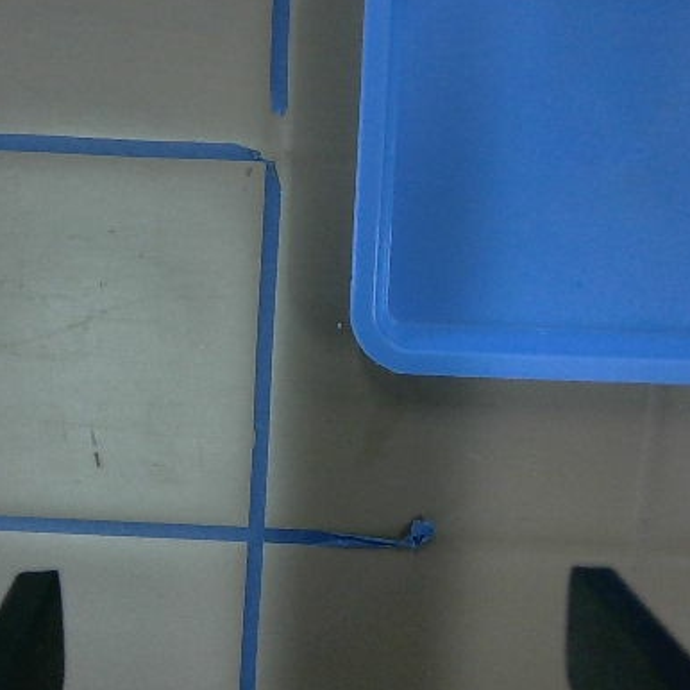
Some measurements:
What is the distance that the fingertips are from the tray seen at 589,133, in mm?
=> approx. 406 mm
